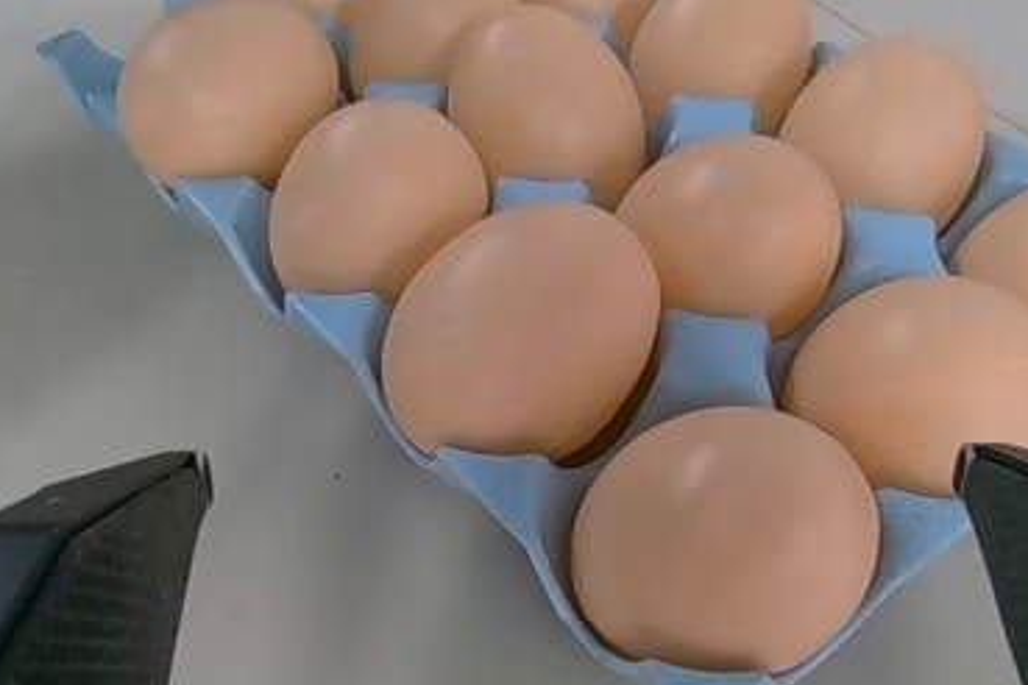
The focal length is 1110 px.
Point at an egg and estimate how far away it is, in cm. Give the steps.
Pixel: (522, 335)
Edge pixels: (392, 323), (654, 335)
Size in pixels = √((654 − 392)² + (335 − 323)²) = 262 px
Actual size ≈ 4.3 cm
Depth = focal length × actual size ÷ size in pixels = 1110 × 4.3 ÷ 262 = 18.2 cm
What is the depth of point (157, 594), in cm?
9.0
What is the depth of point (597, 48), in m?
0.236
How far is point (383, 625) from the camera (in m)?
0.192
